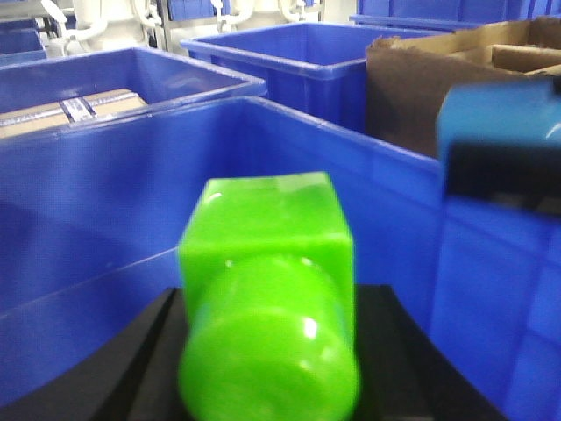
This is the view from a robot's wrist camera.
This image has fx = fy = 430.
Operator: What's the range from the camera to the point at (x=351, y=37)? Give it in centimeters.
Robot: Looks like 90.1 centimeters.
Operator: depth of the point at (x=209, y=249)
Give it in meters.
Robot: The camera is 0.086 meters from the point at (x=209, y=249).
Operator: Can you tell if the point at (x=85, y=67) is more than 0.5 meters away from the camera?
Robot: yep
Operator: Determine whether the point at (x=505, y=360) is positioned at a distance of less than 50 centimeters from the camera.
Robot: yep
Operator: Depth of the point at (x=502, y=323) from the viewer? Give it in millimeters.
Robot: I'd estimate 261 millimeters.
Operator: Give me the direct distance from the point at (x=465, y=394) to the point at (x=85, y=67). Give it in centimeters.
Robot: I'd say 83.6 centimeters.
